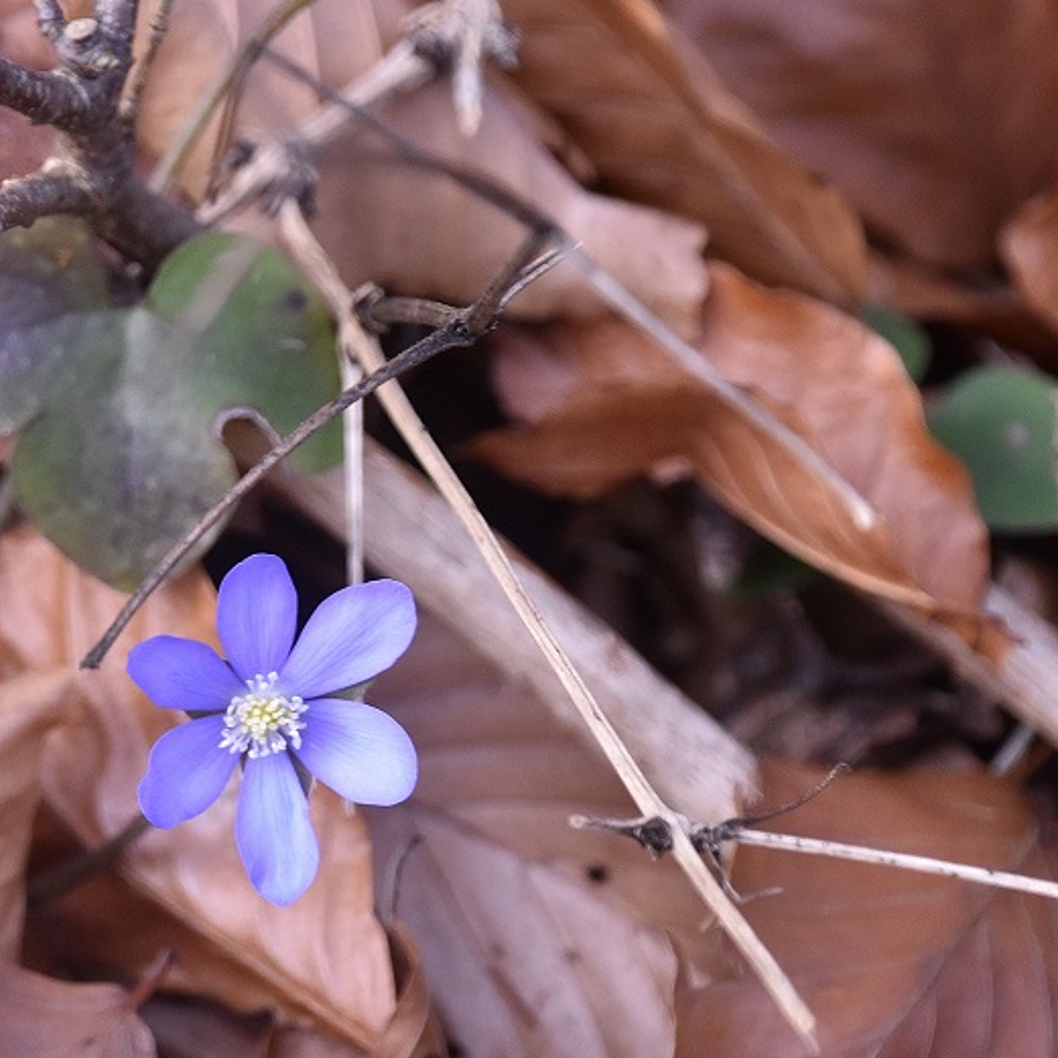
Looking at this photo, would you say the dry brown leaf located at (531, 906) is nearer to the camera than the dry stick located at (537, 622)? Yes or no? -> no
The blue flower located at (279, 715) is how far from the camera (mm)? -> 176 mm
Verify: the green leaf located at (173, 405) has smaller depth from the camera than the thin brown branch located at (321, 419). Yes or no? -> no
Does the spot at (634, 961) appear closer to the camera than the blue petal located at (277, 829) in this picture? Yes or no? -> no
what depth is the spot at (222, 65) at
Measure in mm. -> 211 mm
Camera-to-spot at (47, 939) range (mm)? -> 199 mm
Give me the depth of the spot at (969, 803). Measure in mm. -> 210 mm
